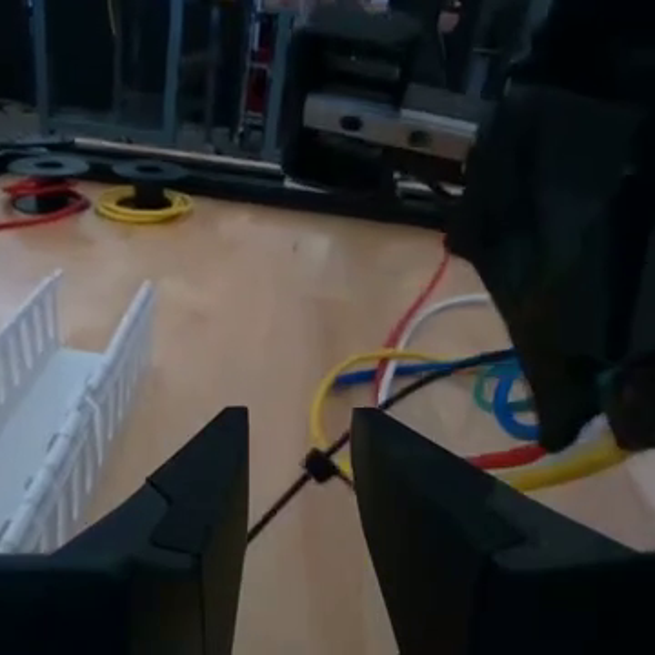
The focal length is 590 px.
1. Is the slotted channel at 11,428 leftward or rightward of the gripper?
From what I can see, left.
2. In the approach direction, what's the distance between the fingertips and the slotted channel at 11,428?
Something like 12.6 cm.
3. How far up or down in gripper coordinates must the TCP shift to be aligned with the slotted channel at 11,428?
Shift 7.0 cm down.
